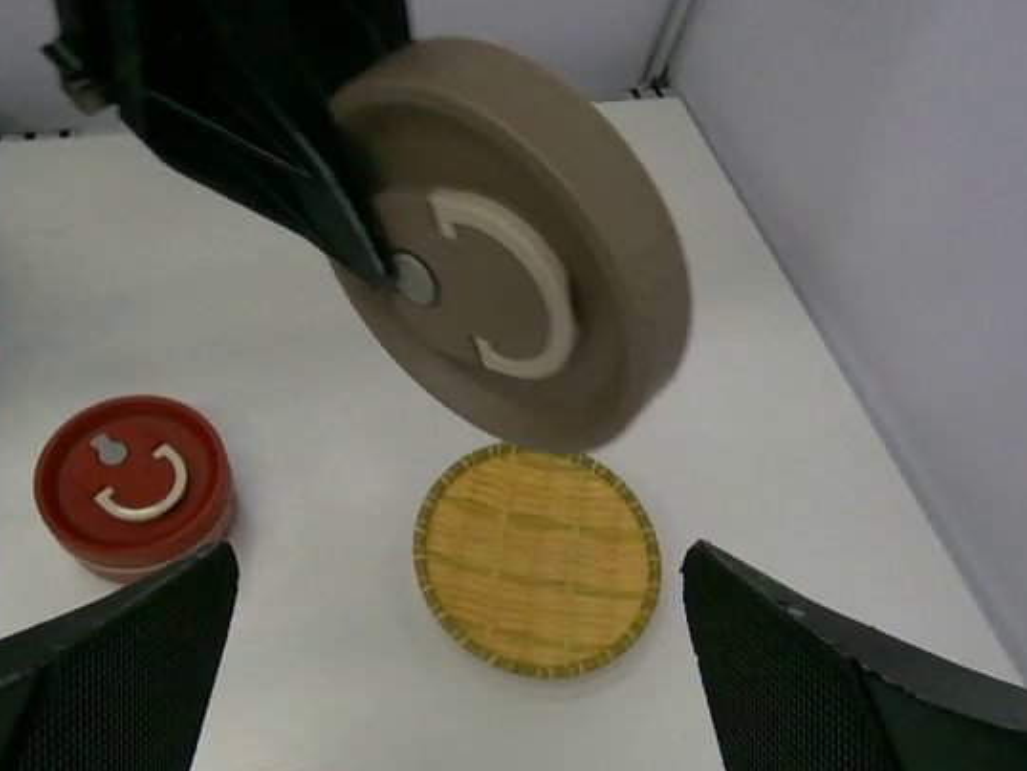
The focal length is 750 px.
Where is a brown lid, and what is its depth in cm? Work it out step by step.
Pixel: (538, 310)
Edge pixels: (347, 86), (654, 393)
Apparent size = √((654 − 347)² + (393 − 86)²) = 434 px
Real size ≈ 10.3 cm
Distance from the camera = focal length × real size ÷ apparent size = 750 × 10.3 ÷ 434 = 17.8 cm
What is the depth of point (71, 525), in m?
0.453
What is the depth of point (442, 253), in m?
0.195
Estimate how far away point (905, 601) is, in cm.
58.0
